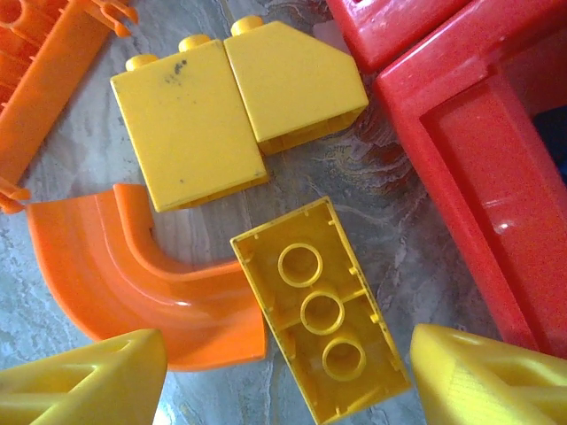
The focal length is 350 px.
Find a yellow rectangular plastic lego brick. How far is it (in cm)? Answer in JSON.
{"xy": [298, 260], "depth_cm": 10.4}
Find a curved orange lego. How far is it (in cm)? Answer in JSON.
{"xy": [112, 281], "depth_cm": 11.6}
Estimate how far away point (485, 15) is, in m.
0.073
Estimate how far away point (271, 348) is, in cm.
12.7
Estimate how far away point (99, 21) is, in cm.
10.8
